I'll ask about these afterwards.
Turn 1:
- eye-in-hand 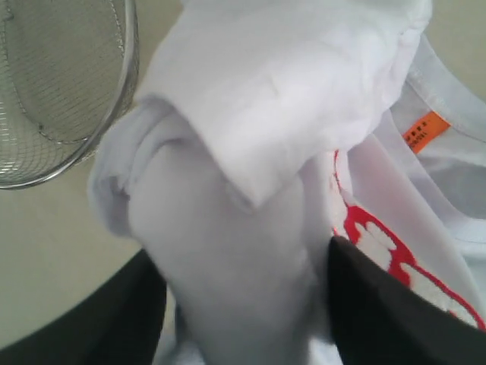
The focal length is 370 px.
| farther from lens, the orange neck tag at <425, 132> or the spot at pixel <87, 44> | spot at pixel <87, 44> |
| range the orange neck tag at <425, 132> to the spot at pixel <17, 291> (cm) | 35.1 |
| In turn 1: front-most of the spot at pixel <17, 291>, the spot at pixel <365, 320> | spot at pixel <365, 320> |
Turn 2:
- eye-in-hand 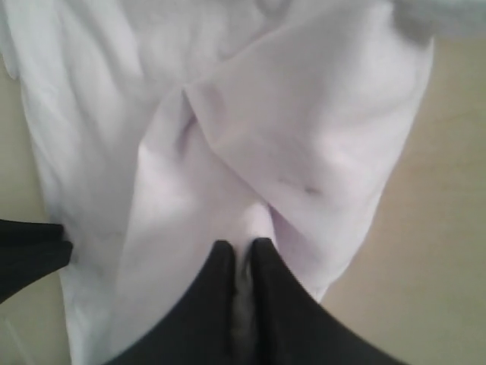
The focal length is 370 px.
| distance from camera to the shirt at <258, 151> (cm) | 16.8 |
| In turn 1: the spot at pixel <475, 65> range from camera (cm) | 24.9 |
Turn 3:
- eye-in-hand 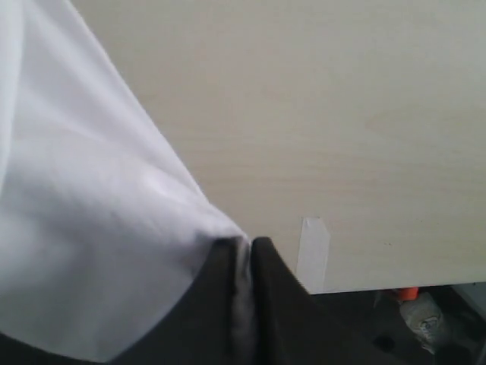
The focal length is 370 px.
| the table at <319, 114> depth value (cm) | 21.1 |
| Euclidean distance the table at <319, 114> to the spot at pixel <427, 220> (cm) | 11.0 |
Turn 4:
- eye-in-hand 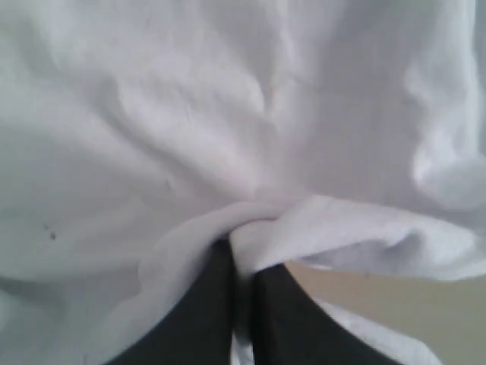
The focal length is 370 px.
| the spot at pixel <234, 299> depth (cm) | 9.3 |
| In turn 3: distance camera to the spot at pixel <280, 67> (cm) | 19.7 |
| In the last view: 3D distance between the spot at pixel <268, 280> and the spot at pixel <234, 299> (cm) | 1.0 |
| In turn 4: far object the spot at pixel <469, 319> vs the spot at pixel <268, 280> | spot at pixel <469, 319> |
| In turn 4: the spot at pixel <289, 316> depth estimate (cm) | 7.5 |
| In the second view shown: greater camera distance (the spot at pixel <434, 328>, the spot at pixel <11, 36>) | spot at pixel <11, 36> |
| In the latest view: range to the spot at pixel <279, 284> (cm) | 8.8 |
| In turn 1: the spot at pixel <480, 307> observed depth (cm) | 21.9 |
